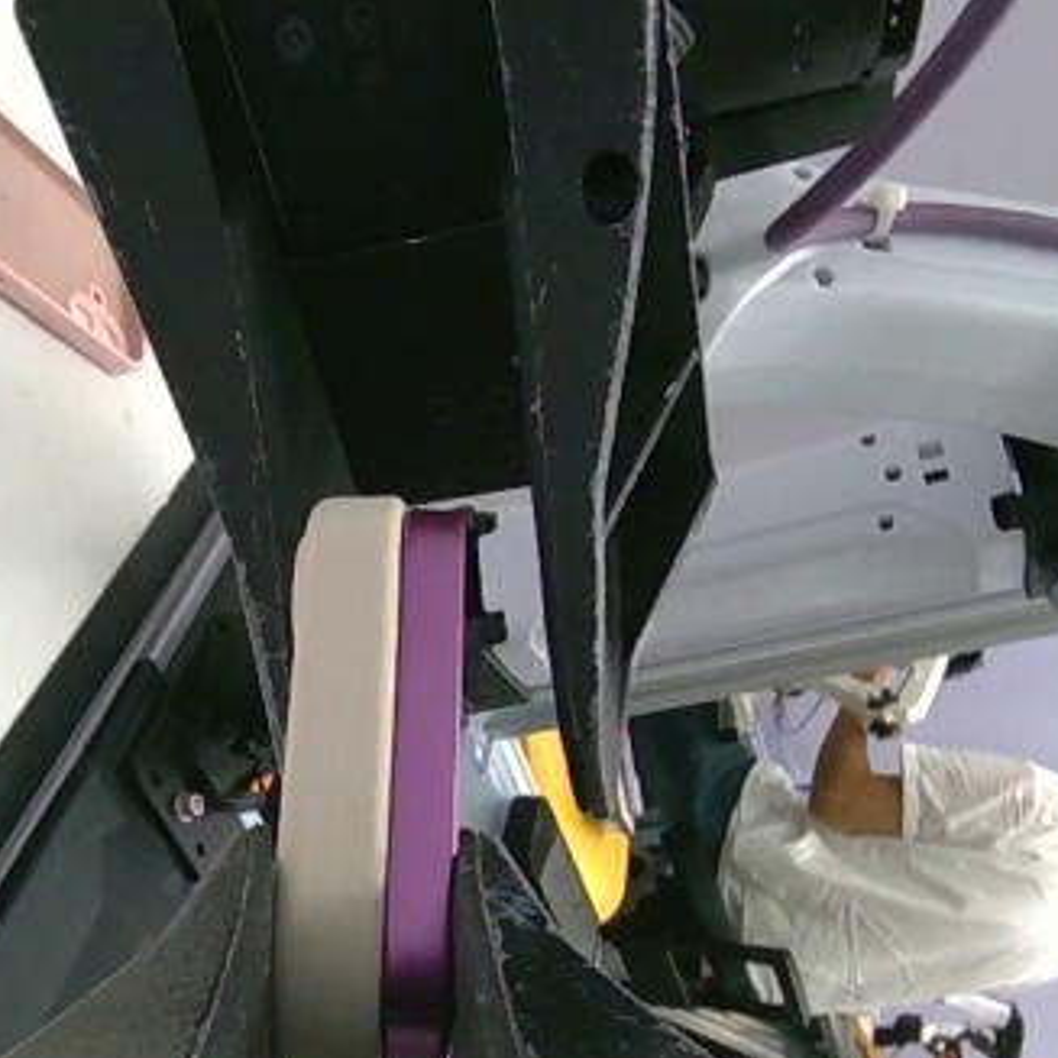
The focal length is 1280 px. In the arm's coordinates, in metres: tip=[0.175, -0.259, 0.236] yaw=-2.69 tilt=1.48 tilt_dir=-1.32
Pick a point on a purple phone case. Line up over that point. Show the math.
Purple phone case: pixel (435, 538)
Spot straight below the gripper: left of the picture
Error right in the picture ≈ -0.012 m, ignoring height (the point only appears right of the landing spot because of the viewpoint)
Error up in the picture ≈ 0.033 m
Picture right, in the arm's axes = (cos(yaw), sin(yaw)) = (cos(-2.69), sin(-2.69)) = (-0.900, -0.436)
Picture up, in the arm's axes = (-sin(yaw), cos(yaw)) = (0.436, -0.900)
Move = error right × picture right + error up × picture up = -0.012 × (-0.900, -0.436) + 0.033 × (0.436, -0.900) = (0.025, -0.024) m
New position = tip + move = (0.175, -0.259) + (0.025, -0.024) = (0.200, -0.283) m
Length of the move = √(0.025² + (-0.024)²) = 0.035 m
Lined up already (within 0.02 m)? 0.035 ≥ 0.02, so no
